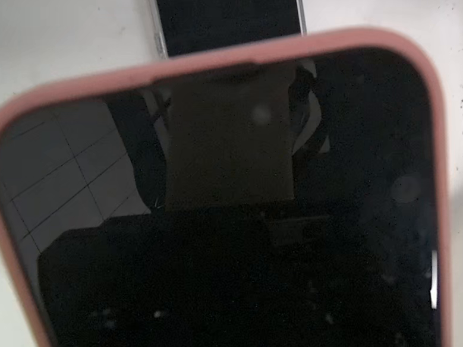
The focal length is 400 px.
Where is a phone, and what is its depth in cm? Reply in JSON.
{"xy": [227, 261], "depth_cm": 7.4}
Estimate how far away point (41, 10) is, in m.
0.18
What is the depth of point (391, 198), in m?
0.07
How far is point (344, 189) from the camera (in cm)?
6.9
